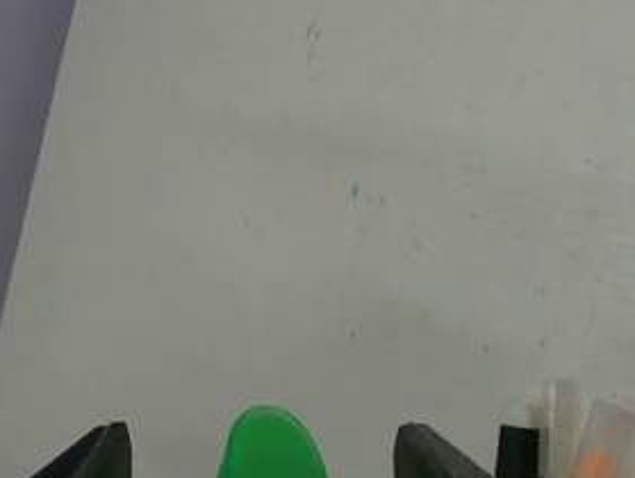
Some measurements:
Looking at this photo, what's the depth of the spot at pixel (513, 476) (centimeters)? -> 29.7 centimeters
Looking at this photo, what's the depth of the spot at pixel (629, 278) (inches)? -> 11.5 inches
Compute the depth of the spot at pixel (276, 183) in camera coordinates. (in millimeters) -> 443 millimeters
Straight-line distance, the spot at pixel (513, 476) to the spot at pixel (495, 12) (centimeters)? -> 17.8 centimeters
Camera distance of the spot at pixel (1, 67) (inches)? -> 27.1 inches
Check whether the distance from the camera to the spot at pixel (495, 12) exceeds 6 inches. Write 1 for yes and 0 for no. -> 1
